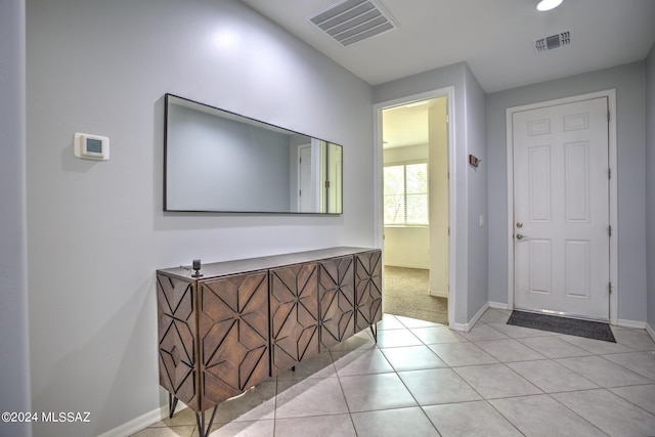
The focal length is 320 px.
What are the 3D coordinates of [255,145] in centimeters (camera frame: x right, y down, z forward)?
(-51, -51, 224)

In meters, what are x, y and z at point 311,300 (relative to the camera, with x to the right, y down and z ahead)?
(-0.10, 0.54, 2.08)

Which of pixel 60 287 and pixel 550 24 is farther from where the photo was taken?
pixel 550 24

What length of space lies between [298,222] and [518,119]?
294cm

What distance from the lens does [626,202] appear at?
314 cm

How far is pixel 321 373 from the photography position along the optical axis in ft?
7.42

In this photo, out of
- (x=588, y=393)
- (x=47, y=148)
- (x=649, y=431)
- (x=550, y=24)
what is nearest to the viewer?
(x=47, y=148)

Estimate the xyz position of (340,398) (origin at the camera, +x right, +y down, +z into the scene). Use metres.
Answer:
(0.08, 1.10, 1.94)

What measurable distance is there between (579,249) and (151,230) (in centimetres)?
402

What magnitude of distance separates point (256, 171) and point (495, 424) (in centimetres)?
207

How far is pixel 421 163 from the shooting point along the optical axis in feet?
21.8

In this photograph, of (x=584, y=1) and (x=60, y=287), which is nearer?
(x=60, y=287)

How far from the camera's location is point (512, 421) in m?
1.71

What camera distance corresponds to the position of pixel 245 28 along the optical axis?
2.18m

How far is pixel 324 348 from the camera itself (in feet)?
7.15

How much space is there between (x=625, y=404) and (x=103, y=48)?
11.1 ft

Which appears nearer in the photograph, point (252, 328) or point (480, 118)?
point (252, 328)

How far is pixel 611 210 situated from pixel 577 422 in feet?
8.06

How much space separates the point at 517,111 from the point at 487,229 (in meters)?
1.42

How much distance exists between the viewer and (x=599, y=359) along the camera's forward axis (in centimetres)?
243

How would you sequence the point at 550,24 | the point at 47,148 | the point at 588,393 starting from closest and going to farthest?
1. the point at 47,148
2. the point at 588,393
3. the point at 550,24

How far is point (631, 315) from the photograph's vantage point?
10.2ft

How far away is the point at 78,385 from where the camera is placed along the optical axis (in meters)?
1.43
